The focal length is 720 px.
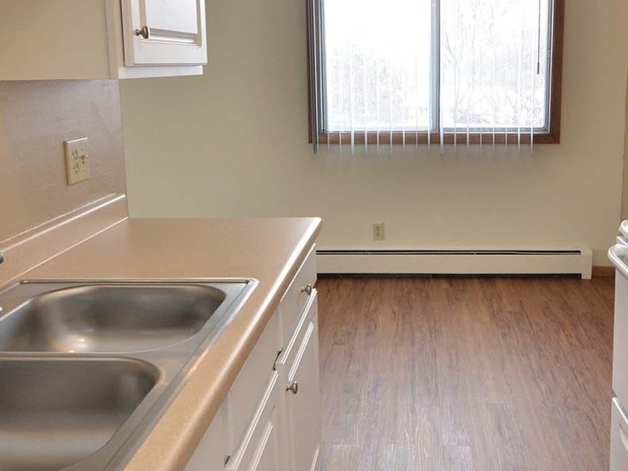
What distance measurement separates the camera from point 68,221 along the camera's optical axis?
2.08m

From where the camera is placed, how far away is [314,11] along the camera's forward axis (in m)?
4.32

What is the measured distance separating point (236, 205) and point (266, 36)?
1.10m

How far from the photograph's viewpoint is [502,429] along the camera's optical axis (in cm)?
283

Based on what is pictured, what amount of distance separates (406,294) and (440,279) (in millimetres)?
366

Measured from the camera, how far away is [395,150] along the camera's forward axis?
452cm

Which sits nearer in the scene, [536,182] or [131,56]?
[131,56]

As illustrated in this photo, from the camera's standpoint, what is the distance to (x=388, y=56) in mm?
4328

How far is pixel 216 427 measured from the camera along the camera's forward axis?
1267 millimetres

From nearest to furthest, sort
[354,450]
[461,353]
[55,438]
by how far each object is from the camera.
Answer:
[55,438] → [354,450] → [461,353]

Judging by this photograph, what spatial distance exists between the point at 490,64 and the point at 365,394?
2.20 meters

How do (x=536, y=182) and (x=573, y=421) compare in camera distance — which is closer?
(x=573, y=421)

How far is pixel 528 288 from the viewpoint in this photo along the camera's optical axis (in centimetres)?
442

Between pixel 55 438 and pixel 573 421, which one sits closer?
pixel 55 438

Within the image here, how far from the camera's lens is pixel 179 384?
117cm

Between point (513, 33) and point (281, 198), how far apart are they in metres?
1.79

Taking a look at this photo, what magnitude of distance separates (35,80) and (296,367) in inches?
37.9

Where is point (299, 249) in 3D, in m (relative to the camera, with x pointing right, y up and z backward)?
(-0.03, -0.03, -1.96)

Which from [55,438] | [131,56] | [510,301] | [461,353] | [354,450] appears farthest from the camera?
[510,301]

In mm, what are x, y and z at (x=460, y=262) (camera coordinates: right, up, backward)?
(958, -171, -4622)

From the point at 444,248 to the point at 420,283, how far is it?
28cm

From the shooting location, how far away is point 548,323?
12.6 ft

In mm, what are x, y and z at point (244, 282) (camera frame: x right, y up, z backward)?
(-148, -100, -1672)
